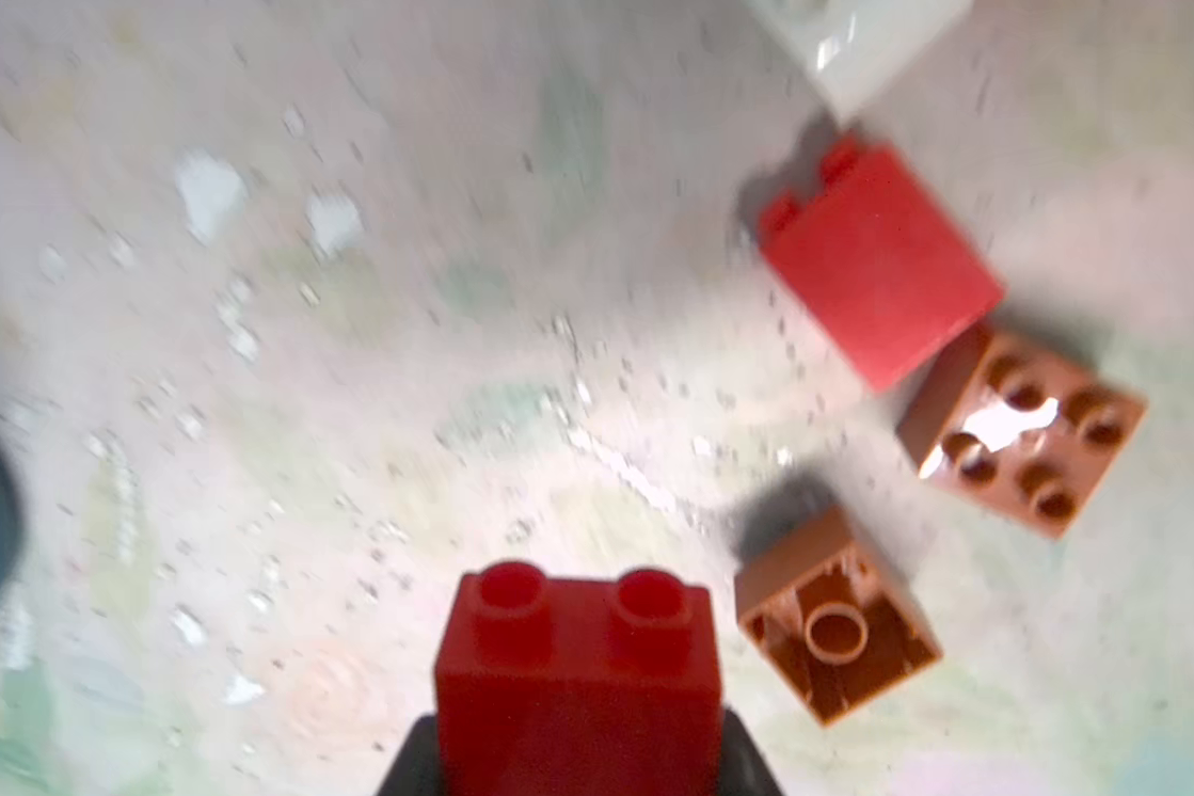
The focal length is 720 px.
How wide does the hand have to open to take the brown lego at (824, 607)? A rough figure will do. Around 32 millimetres across.
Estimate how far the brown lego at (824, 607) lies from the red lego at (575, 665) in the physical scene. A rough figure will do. Straight line: 93 millimetres.
